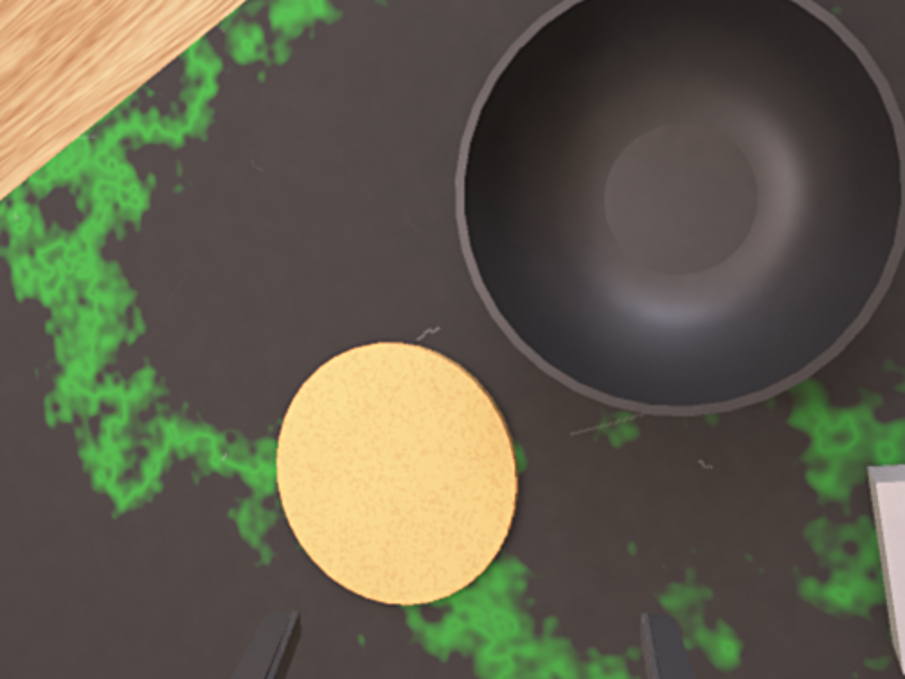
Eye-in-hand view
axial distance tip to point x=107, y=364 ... 22 cm.
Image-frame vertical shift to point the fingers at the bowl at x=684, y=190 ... Up.
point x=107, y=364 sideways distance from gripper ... Left 18 cm.
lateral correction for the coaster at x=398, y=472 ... Left.
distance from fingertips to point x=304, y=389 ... 22 cm.
